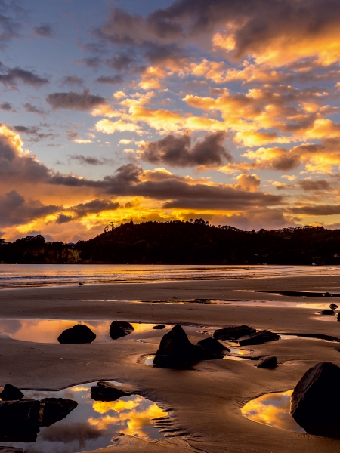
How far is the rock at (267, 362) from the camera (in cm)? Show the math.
Opposite edges: (256, 365), (277, 363)
Real span ≈ 37.7 cm
Span in pixels = √((277 - 256)² + (365 - 363)²) = 21 px
Focal length ≈ 440 px
Depth = focal length · real span / span in pixels = 440 · 37.7 / 21 = 789.9 cm
